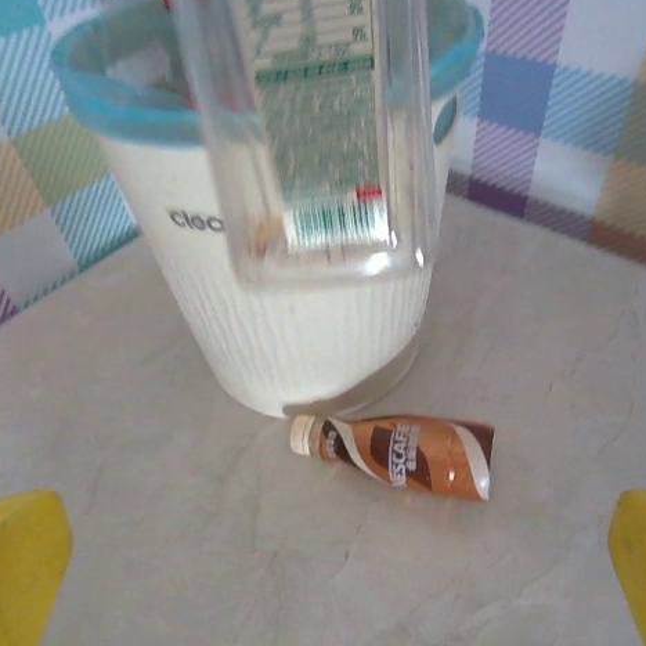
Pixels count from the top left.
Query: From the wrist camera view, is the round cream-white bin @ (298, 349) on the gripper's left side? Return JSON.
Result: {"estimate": true}
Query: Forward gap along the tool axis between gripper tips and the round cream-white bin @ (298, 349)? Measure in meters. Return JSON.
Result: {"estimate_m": 0.288}
